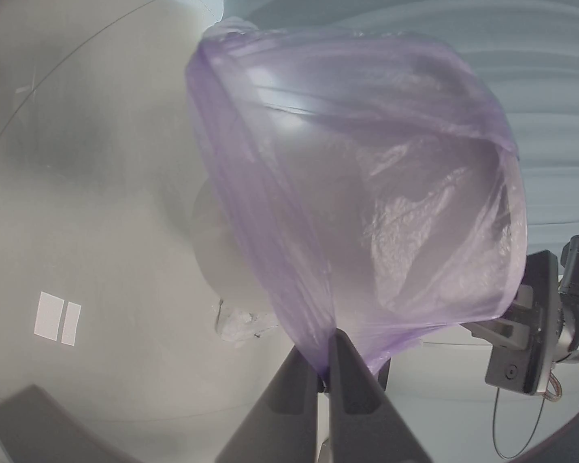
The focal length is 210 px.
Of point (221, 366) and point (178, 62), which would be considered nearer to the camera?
point (178, 62)

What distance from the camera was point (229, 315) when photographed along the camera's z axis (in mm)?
390

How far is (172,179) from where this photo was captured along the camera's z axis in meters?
0.332

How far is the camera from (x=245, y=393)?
42.9 cm

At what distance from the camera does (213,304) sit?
399 millimetres

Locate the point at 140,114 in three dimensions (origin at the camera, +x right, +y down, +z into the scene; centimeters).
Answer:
(-23.9, -17.7, 26.8)

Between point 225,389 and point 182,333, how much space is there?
0.579 ft

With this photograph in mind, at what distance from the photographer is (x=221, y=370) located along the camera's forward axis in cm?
39.1

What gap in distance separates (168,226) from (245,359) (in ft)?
1.115

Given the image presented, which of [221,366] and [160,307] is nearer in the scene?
[160,307]

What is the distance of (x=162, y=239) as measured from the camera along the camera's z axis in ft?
1.054

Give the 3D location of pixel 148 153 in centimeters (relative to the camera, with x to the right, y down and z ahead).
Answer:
(-22.5, -11.9, 28.8)

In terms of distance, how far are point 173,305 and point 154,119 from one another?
0.307 m

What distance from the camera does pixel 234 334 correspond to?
38.0 cm

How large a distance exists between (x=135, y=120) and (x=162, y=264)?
229 millimetres

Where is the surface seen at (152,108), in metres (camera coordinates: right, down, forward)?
(-0.229, -0.194, 0.282)

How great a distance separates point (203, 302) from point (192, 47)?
50.3 centimetres

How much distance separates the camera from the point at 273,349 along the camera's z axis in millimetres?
523

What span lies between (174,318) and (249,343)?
0.201 m

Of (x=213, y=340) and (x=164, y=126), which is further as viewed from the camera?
(x=213, y=340)

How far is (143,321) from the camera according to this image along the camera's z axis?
0.286 meters
